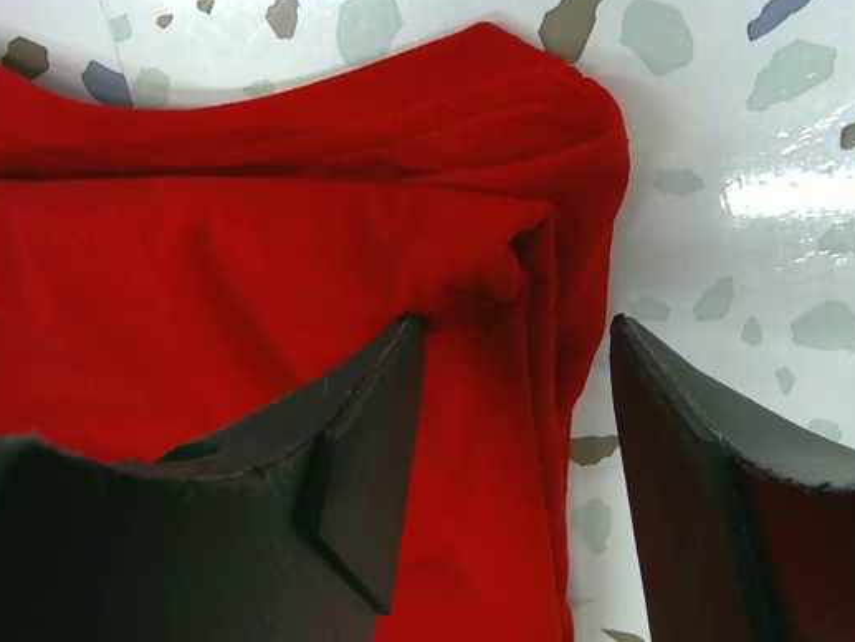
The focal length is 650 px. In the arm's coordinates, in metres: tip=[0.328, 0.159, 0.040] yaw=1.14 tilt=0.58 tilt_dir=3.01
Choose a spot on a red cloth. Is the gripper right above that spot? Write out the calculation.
Red cloth: pixel (189, 262)
Going straight down, the gripper lands at: (524, 312)
Gap right in the picture ≈ -0.088 m
Gap up in the picture ≈ 0.009 m
Picture right, in the arm's axes = (cos(yaw), sin(yaw)) = (cos(1.14), sin(1.14)) = (0.418, 0.909)
Picture up, in the arm's axes = (-sin(yaw), cos(yaw)) = (-0.909, 0.418)
Move = gap right × picture right + gap up × picture up = -0.088 × (0.418, 0.909) + 0.009 × (-0.909, 0.418) = (-0.045, -0.076) m
New position = tip + move = (0.328, 0.159) + (-0.045, -0.076) = (0.283, 0.083) m
Length of the move = √((-0.045)² + (-0.076)²) = 0.088 m
Lined up (within 0.02 m)? 0.088 ≥ 0.02, so no
